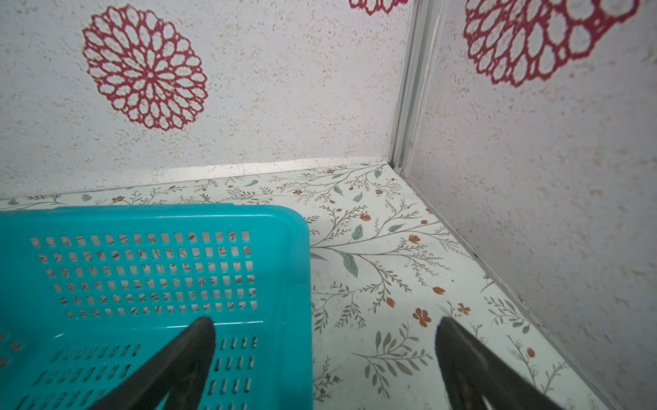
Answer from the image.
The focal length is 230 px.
Determine whether the teal basket at [277, 227] is within 20 centimeters of the end-effector fingertips. Yes or no? -> yes
